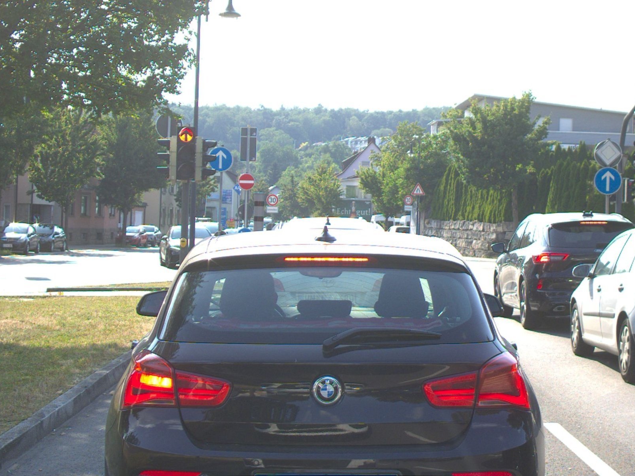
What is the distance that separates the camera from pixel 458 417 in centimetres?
498

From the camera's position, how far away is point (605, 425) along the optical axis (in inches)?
400

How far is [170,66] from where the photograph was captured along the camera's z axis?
16.7m

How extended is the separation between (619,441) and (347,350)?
4959 mm

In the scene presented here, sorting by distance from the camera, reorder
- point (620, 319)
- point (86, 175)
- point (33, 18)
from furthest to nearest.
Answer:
1. point (86, 175)
2. point (33, 18)
3. point (620, 319)

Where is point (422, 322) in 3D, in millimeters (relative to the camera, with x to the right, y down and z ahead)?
(417, 334, 5386)

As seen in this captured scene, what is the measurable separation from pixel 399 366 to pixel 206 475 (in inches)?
31.1

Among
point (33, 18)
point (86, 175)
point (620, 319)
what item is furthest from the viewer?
point (86, 175)

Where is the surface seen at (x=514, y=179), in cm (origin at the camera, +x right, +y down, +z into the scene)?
(889, -264, 6127)

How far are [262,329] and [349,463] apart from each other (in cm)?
85

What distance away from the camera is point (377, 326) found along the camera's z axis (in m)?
5.04

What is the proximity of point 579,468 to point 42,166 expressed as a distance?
2853 inches

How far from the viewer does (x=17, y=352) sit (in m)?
13.9

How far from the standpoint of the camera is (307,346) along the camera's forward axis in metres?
5.03

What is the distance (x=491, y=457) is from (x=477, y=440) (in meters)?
0.09

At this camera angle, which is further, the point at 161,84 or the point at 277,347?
the point at 161,84

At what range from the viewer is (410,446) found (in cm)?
485

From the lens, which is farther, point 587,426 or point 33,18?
point 33,18

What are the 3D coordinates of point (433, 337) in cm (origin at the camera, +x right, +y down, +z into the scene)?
(45, 39, 531)

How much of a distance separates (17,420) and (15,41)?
7120 mm

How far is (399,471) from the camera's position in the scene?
4.81m

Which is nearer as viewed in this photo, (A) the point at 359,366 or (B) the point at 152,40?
(A) the point at 359,366

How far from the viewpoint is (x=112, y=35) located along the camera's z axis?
17.8 meters
